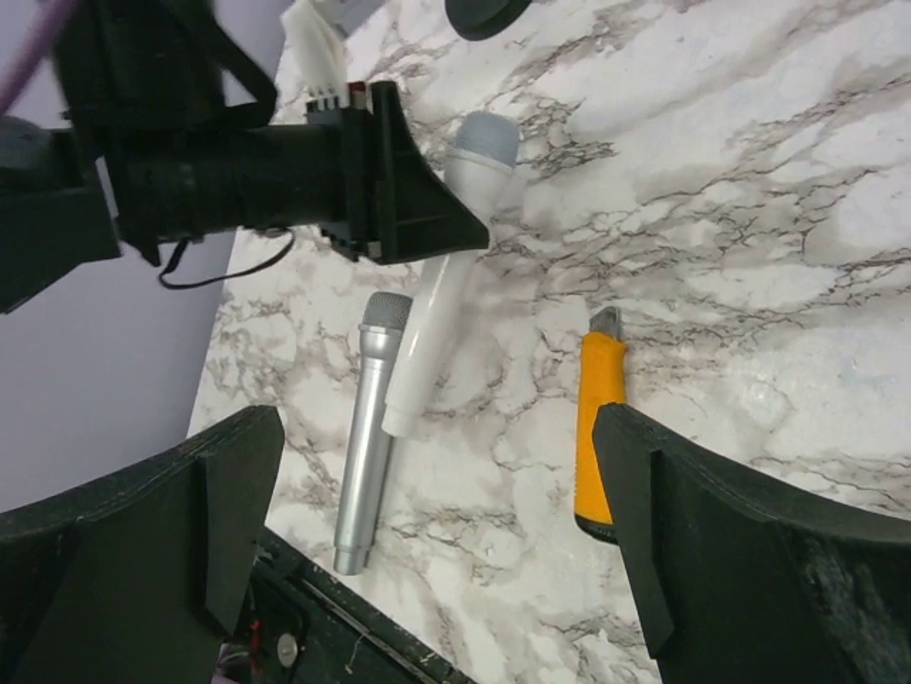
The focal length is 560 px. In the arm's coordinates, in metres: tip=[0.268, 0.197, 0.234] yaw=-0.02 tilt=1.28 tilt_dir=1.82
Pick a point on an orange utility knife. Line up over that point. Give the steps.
Orange utility knife: pixel (602, 385)
Spot straight below the gripper: (710, 468)
Offset right in the image ~ -0.050 m
Offset up in the image ~ 0.052 m
Image right, in the arm's axes = (cos(yaw), sin(yaw)) = (cos(-0.02), sin(-0.02)) = (1.000, -0.020)
Image up, in the arm's axes = (-sin(yaw), cos(yaw)) = (0.020, 1.000)
Move = offset right * image right + offset up * image up = -0.050 * (1.000, -0.020) + 0.052 * (0.020, 1.000) = (-0.049, 0.053) m
Target = tip + move = (0.268, 0.197) + (-0.049, 0.053) = (0.219, 0.250) m
Length of the move = sqrt((-0.049)**2 + 0.053**2) = 0.072 m
Lined up before the move (within 0.02 m)? 0.072 >= 0.02, so no
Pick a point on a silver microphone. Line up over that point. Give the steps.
Silver microphone: pixel (387, 309)
Spot straight below the gripper: (710, 468)
Offset right in the image ~ -0.218 m
Offset up in the image ~ 0.138 m
Image right, in the arm's axes = (cos(yaw), sin(yaw)) = (cos(-0.02), sin(-0.02)) = (1.000, -0.020)
Image up, in the arm's axes = (-sin(yaw), cos(yaw)) = (0.020, 1.000)
Move = offset right * image right + offset up * image up = -0.218 * (1.000, -0.020) + 0.138 * (0.020, 1.000) = (-0.215, 0.142) m
Target = tip + move = (0.268, 0.197) + (-0.215, 0.142) = (0.053, 0.339) m
Length of the move = sqrt((-0.215)**2 + 0.142**2) = 0.258 m
Lined up before the move (within 0.02 m)? 0.258 >= 0.02, so no
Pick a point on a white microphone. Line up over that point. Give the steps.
White microphone: pixel (486, 150)
Spot straight below the gripper: (710, 468)
Offset right in the image ~ -0.078 m
Offset up in the image ~ 0.193 m
Image right, in the arm's axes = (cos(yaw), sin(yaw)) = (cos(-0.02), sin(-0.02)) = (1.000, -0.020)
Image up, in the arm's axes = (-sin(yaw), cos(yaw)) = (0.020, 1.000)
Move = offset right * image right + offset up * image up = -0.078 * (1.000, -0.020) + 0.193 * (0.020, 1.000) = (-0.074, 0.195) m
Target = tip + move = (0.268, 0.197) + (-0.074, 0.195) = (0.194, 0.392) m
Length of the move = sqrt((-0.074)**2 + 0.195**2) = 0.209 m
Lined up before the move (within 0.02 m)? 0.209 >= 0.02, so no
